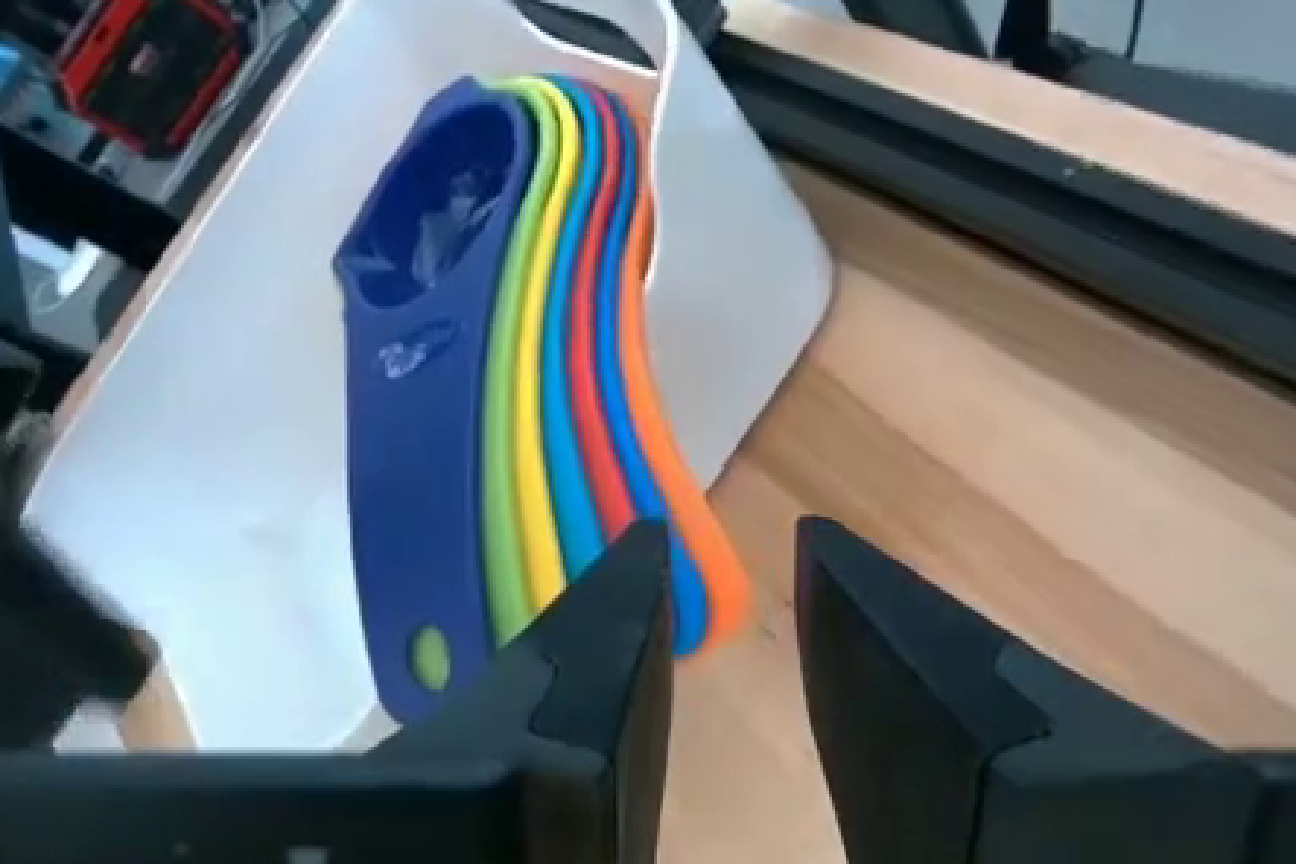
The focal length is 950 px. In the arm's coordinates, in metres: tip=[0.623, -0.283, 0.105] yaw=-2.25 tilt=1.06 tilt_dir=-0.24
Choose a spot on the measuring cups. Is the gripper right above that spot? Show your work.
Measuring cups: pixel (503, 360)
Where the gripper would land: (1007, 699)
Gap right in the picture ≈ -0.048 m
Gap up in the picture ≈ 0.046 m
Picture right, in the arm's axes = (cos(yaw), sin(yaw)) = (cos(-2.25), sin(-2.25)) = (-0.628, -0.778)
Picture up, in the arm's axes = (-sin(yaw), cos(yaw)) = (0.778, -0.628)
Move = gap right × picture right + gap up × picture up = -0.048 × (-0.628, -0.778) + 0.046 × (0.778, -0.628) = (0.066, 0.008) m
Goal = tip + move = (0.623, -0.283) + (0.066, 0.008) = (0.689, -0.275) m
Distance to move = √(0.066² + 0.008²) = 0.066 m
Lined up (within 0.02 m)? 0.066 ≥ 0.02, so no
